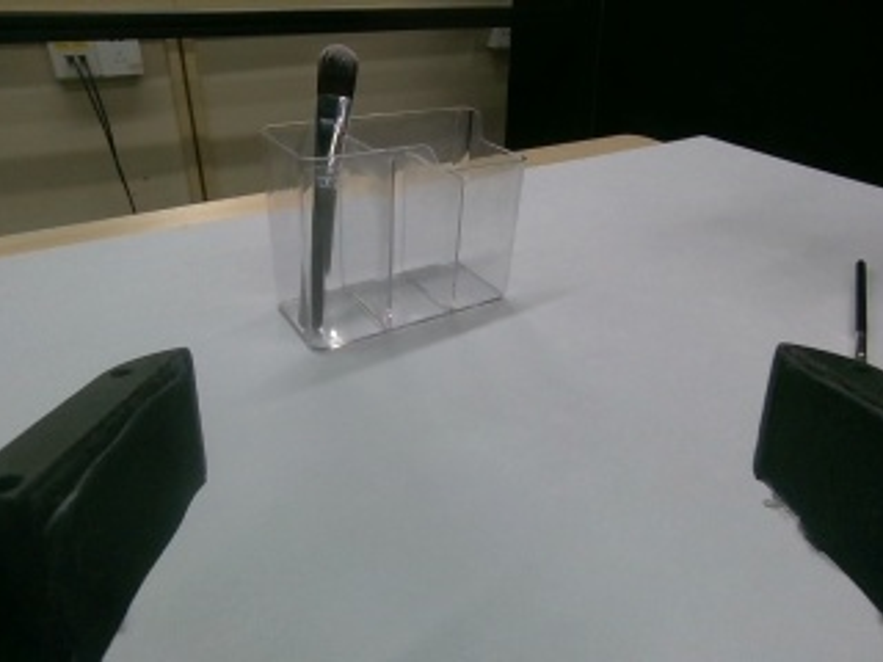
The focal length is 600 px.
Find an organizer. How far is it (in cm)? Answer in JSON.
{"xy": [412, 249], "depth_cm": 30.3}
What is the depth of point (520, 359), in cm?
30.9
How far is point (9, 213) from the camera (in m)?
1.27
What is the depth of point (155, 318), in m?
0.33
